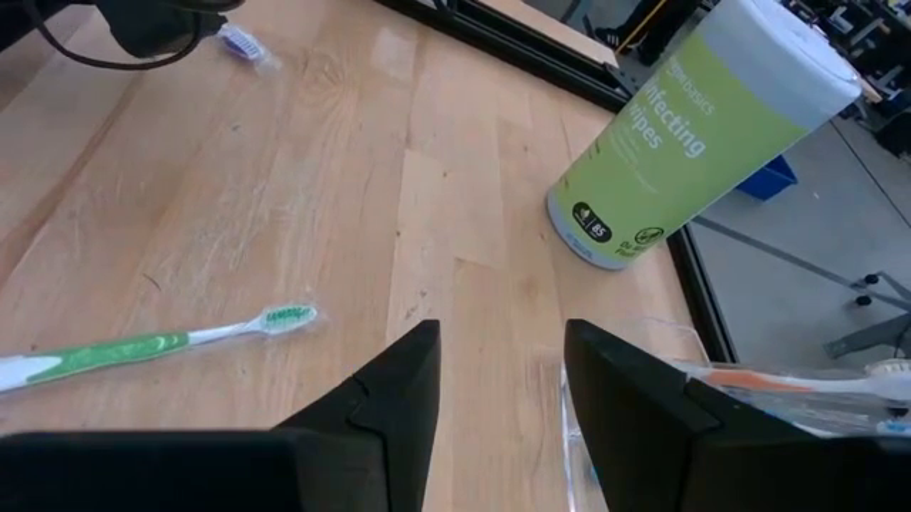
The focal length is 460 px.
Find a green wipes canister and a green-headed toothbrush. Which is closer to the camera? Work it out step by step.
Green wipes canister: at (755, 83), depth ≈ 27.8 cm
Green-headed toothbrush: at (33, 369), depth ≈ 19.6 cm
Comparison: 19.6 < 27.8
Closer: green-headed toothbrush
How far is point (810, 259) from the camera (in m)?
2.74
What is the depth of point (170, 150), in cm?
28.8
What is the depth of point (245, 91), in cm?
34.1
